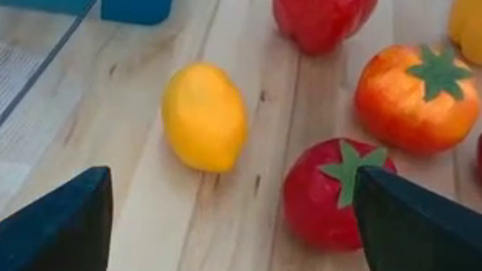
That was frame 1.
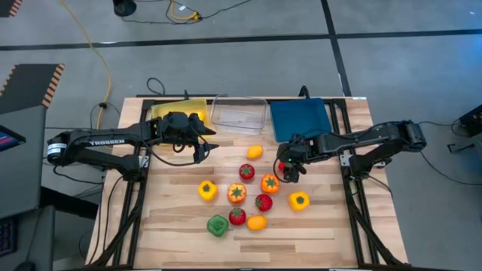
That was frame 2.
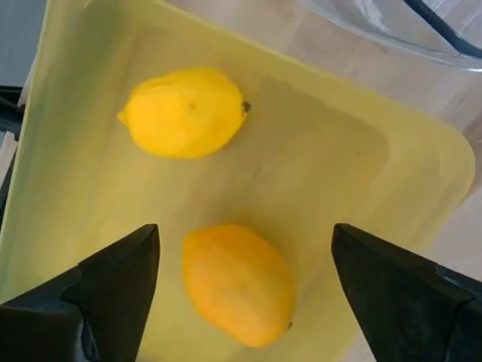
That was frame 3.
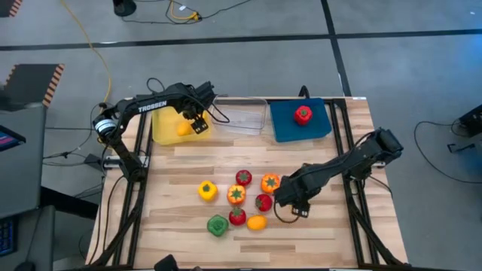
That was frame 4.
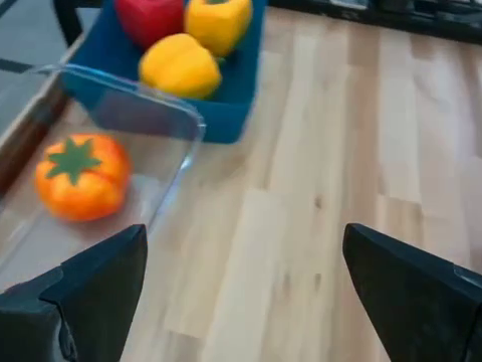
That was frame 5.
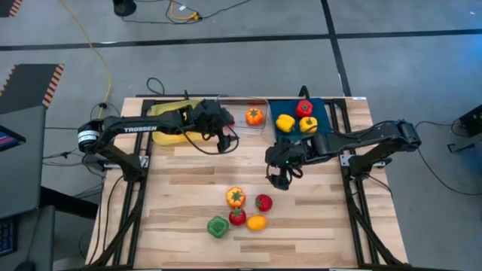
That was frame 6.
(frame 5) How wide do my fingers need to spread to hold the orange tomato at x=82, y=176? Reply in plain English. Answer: 74 mm
